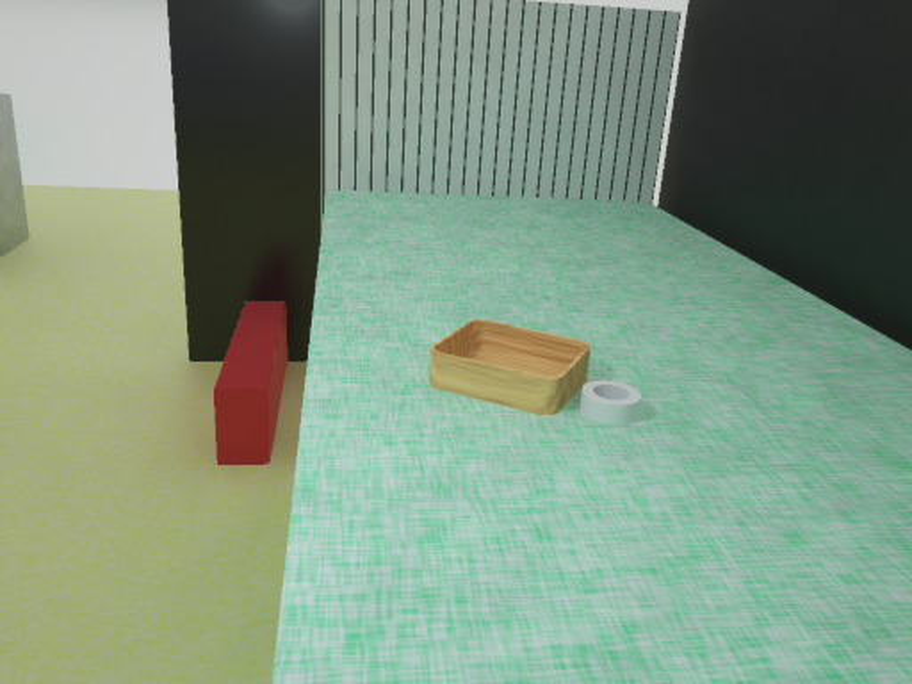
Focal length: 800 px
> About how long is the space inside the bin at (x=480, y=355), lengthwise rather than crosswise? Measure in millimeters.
119
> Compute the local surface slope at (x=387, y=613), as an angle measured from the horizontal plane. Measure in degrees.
0
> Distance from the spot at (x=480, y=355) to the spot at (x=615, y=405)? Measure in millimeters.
173
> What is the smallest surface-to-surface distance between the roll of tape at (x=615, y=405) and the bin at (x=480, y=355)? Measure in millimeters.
12
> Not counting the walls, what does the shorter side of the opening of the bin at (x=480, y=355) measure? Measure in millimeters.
102
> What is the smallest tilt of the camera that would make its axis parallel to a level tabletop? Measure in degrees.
21
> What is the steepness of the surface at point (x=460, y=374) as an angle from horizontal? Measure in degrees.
90
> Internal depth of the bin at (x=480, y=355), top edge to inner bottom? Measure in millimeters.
31
